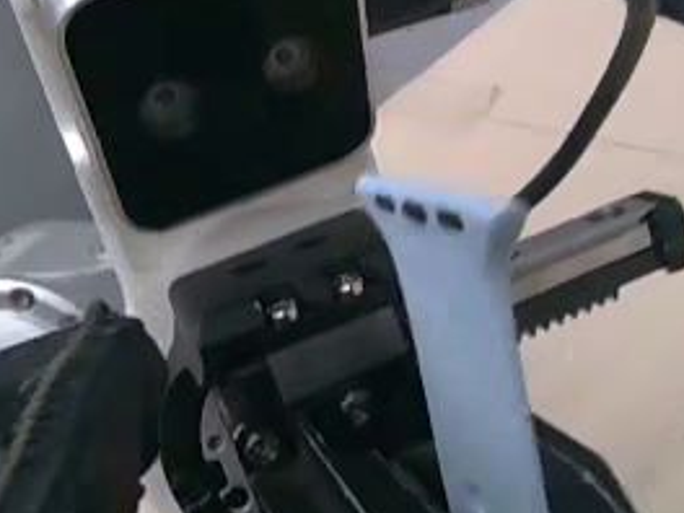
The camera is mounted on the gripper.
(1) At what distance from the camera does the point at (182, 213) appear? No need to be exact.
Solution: about 6 in
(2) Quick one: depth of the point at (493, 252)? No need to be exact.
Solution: about 4 in
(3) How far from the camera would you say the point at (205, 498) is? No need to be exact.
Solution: about 6 in
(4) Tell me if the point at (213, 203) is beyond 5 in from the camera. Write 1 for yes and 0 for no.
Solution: 1
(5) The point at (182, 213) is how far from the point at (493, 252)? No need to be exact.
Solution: about 3 in
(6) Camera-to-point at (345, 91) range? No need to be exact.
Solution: about 6 in
